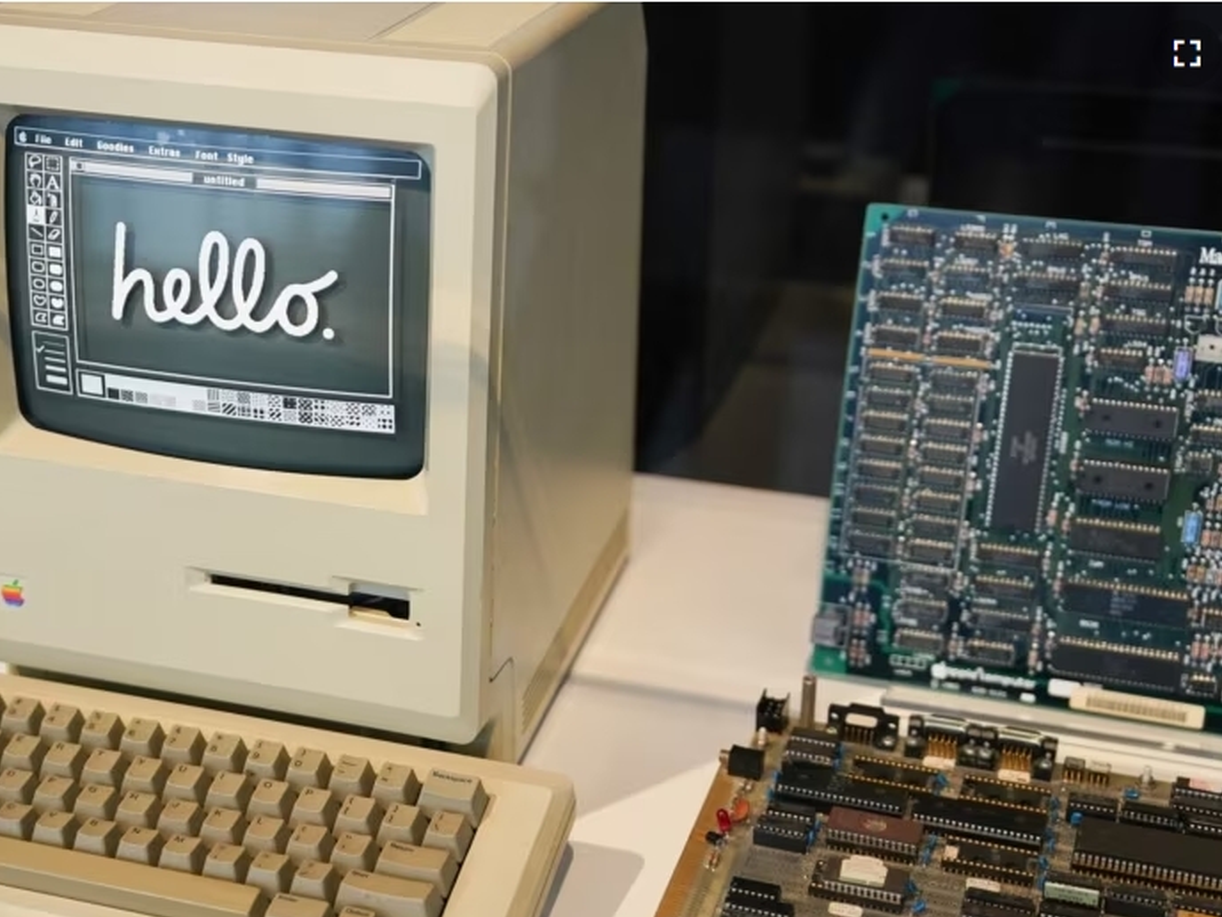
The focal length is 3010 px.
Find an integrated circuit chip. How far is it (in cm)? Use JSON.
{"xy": [1023, 441], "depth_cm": 128.8}
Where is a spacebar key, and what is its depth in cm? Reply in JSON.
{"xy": [103, 882], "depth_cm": 116.4}
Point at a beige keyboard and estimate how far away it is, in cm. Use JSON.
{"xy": [150, 853], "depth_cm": 117.8}
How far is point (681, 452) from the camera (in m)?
1.580
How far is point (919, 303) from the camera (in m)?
1.297
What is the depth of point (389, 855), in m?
1.164
